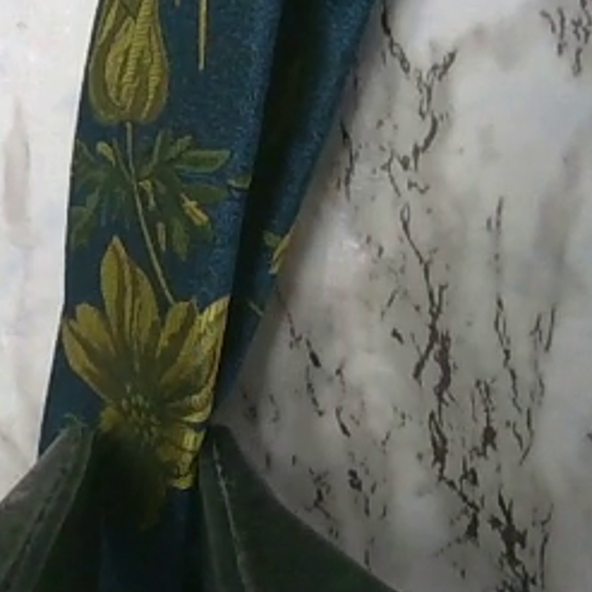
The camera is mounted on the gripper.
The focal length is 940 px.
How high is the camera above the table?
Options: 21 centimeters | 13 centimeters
13 centimeters

